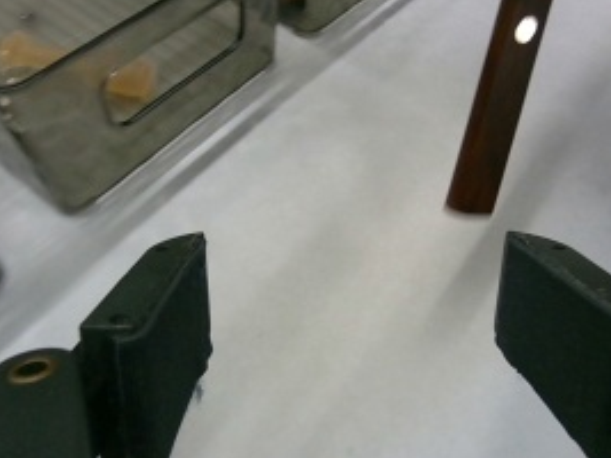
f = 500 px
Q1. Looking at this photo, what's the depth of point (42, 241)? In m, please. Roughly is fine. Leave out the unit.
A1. 0.22

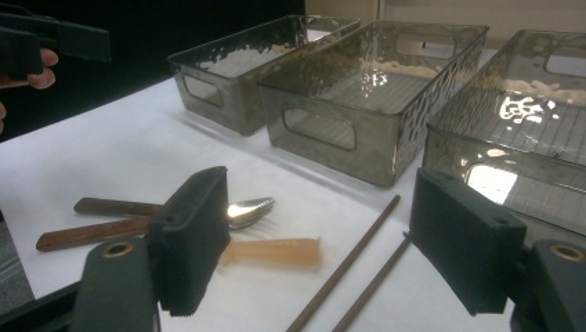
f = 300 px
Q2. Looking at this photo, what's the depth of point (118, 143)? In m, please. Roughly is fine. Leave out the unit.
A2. 0.40

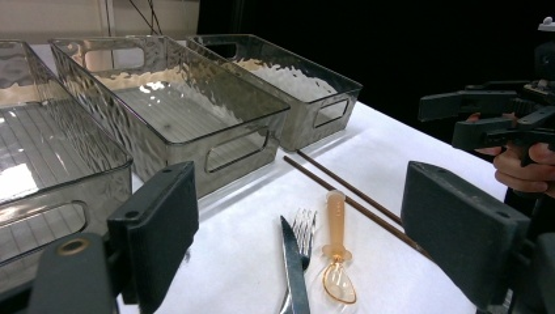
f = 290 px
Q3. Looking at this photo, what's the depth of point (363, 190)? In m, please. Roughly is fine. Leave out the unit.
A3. 0.35

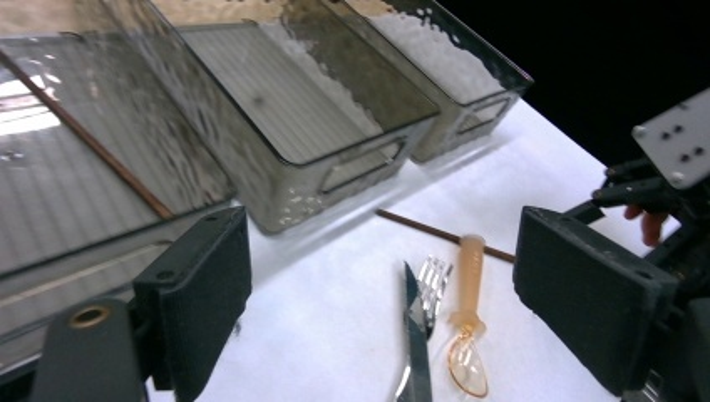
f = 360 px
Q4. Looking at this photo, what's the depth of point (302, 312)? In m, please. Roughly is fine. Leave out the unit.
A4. 0.23

